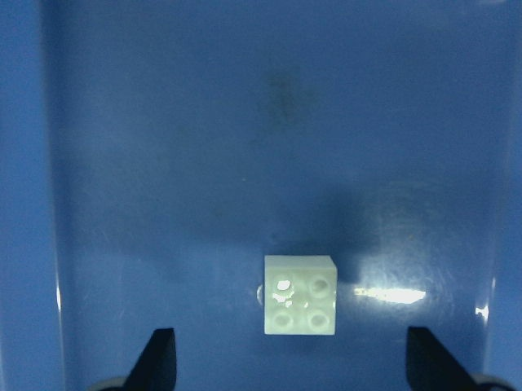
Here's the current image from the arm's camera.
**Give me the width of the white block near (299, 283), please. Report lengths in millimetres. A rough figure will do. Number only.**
33

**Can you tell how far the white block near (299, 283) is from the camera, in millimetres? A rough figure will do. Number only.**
176

